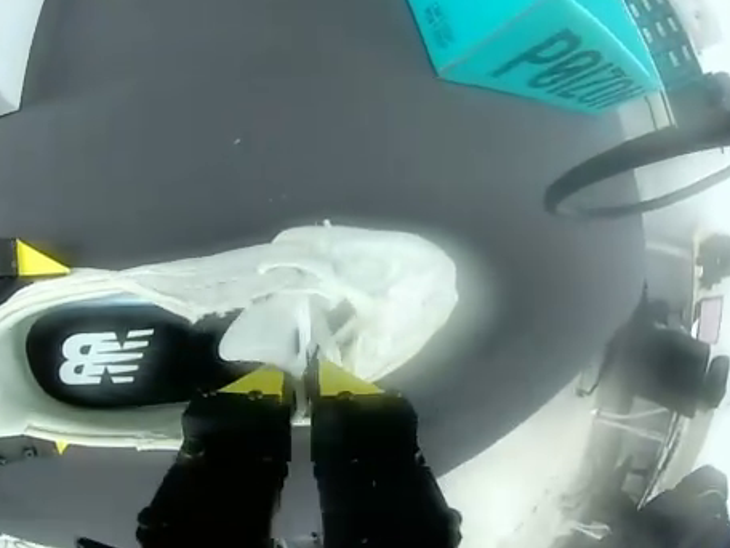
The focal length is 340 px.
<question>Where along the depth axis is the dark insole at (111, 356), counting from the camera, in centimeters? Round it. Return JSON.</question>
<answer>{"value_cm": 14}</answer>
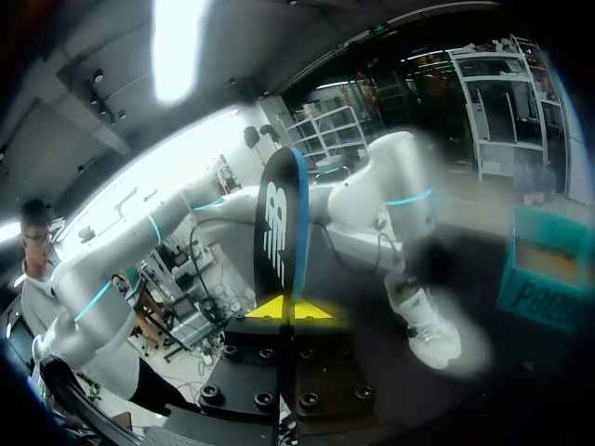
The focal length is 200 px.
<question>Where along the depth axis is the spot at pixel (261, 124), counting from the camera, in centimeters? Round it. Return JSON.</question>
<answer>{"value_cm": 452}</answer>
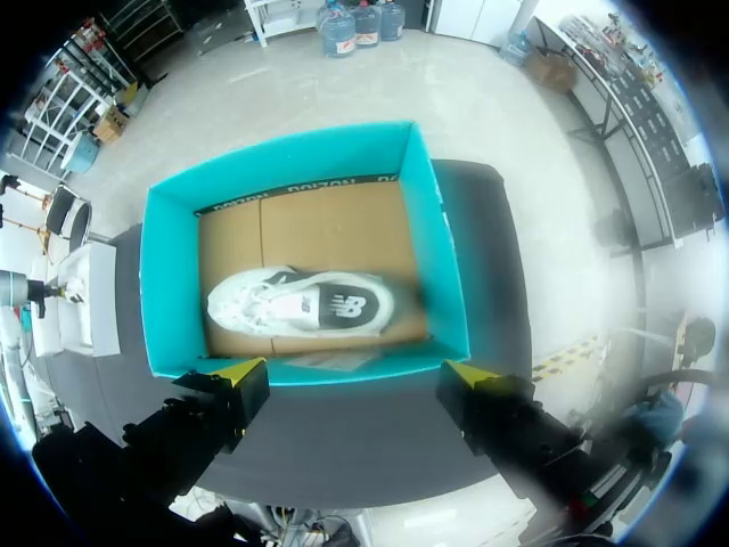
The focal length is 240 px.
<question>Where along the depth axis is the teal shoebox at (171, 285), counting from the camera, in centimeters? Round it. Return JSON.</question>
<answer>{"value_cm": 30}</answer>
